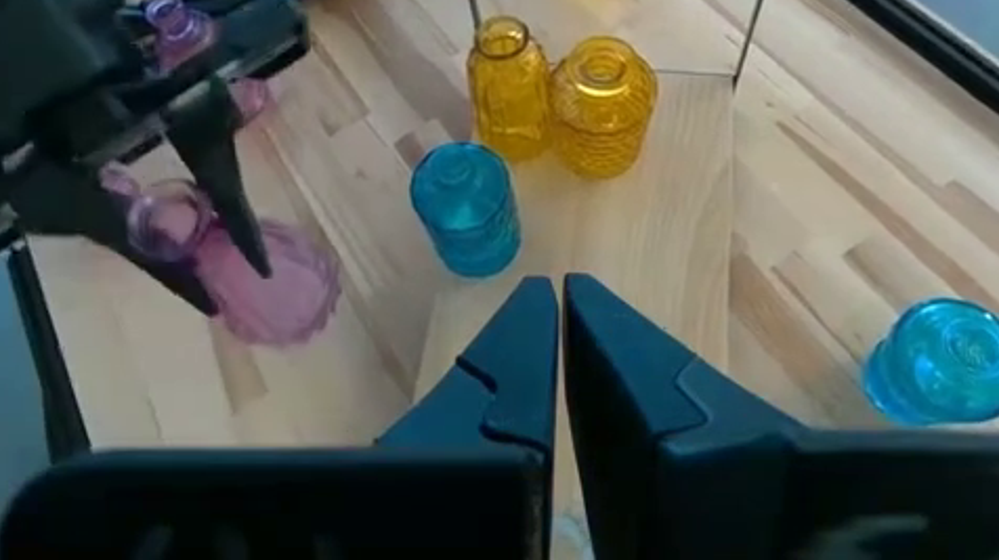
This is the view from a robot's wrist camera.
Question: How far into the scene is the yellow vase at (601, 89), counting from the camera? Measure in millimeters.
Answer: Somewhere near 425 millimeters.

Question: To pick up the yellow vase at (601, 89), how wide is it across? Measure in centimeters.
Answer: That'd be about 6.6 centimeters.

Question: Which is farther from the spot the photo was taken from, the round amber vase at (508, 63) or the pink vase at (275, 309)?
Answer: The round amber vase is further away.

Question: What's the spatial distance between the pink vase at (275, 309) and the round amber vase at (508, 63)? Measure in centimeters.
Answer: About 21.6 centimeters apart.

